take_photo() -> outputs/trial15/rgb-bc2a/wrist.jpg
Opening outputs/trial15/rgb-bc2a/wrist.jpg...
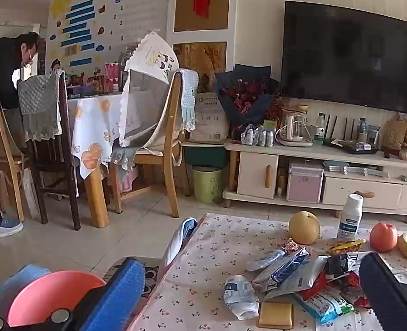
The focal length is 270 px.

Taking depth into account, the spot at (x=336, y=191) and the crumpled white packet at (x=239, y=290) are 52.1 inches apart.
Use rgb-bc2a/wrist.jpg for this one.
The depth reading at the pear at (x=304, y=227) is 23.2 inches.
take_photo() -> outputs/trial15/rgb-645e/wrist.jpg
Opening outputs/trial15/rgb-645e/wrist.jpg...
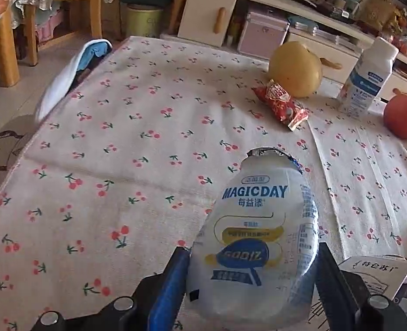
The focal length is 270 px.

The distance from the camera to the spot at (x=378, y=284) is 4.8 inches.
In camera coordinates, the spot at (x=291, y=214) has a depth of 4.5 inches.
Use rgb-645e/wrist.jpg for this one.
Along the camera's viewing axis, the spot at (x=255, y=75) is 15.0 inches out.
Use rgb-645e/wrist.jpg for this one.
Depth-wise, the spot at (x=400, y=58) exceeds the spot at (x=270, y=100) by 33.5 inches.
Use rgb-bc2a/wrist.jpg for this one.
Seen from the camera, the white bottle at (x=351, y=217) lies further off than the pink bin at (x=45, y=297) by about 5.5 inches.
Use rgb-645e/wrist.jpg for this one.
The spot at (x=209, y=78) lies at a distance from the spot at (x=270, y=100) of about 3.8 inches.
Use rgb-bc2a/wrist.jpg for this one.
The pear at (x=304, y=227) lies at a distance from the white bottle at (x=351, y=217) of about 4.5 inches.
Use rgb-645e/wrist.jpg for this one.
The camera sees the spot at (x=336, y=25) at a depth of 45.0 inches.
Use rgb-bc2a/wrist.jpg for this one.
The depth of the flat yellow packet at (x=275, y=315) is 15.3 inches.
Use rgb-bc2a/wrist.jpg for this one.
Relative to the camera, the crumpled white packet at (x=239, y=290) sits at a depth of 17.4 inches.
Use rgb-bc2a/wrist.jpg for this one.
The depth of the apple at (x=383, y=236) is 20.8 inches.
